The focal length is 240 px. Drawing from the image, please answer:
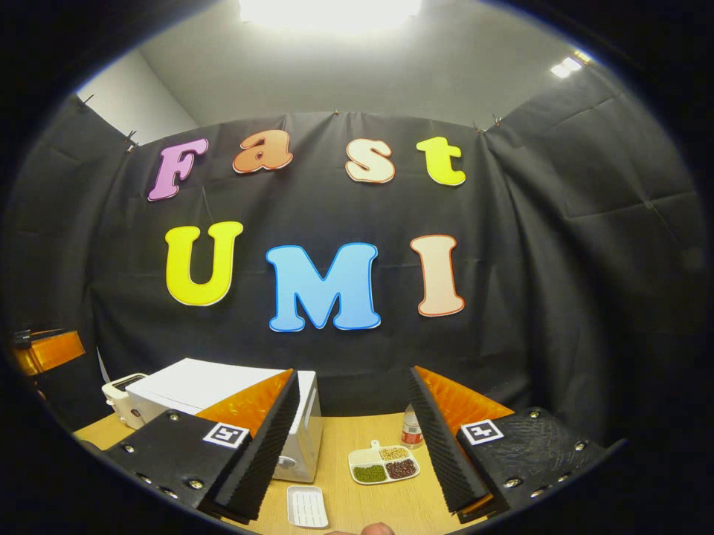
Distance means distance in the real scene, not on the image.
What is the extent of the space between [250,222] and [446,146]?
0.874 m

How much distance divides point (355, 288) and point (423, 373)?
596mm

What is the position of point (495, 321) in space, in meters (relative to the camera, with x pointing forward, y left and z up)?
(0.737, -0.505, -0.218)

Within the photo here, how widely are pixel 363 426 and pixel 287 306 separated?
0.485m

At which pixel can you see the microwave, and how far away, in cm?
[207,386], 40.0 cm

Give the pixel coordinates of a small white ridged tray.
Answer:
[306,507]

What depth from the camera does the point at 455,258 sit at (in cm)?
78.2

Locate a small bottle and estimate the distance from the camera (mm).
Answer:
(410, 426), 446 mm

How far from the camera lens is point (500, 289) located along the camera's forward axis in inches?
30.03

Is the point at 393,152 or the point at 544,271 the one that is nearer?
the point at 544,271

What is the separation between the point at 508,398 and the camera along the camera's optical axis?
2.058ft

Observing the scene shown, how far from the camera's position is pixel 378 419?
0.594 meters

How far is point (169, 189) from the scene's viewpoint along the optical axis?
2.193 feet

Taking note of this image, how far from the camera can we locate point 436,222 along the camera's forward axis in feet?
2.619

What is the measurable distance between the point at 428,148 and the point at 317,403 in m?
1.101

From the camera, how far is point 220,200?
2.320 feet

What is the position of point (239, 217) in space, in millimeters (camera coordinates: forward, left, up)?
(710, 389, 192)

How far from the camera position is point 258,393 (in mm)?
105

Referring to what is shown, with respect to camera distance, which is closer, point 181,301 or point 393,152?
point 181,301
